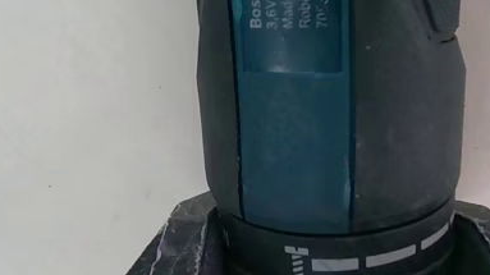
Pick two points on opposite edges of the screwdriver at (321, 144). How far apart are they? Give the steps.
Real size ≈ 3.8 cm
Opposite edges: (204, 144), (461, 144)
Size in pixels = 461 - 204 = 257 px
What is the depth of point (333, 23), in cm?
6.2
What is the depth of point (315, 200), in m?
0.068
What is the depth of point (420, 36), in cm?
6.5
